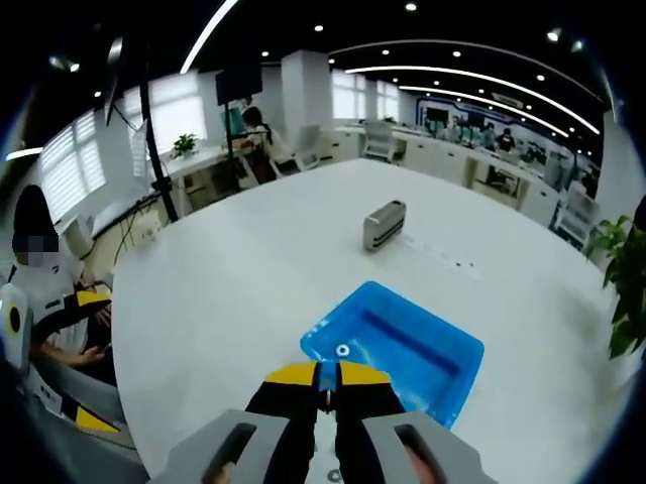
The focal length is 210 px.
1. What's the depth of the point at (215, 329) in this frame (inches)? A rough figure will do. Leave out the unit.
10
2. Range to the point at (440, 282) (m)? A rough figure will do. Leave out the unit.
0.32
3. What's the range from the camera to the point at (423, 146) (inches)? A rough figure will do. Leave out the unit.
83
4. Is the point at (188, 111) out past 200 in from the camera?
no
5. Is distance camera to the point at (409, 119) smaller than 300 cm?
no
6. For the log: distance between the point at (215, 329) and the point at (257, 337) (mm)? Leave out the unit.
68
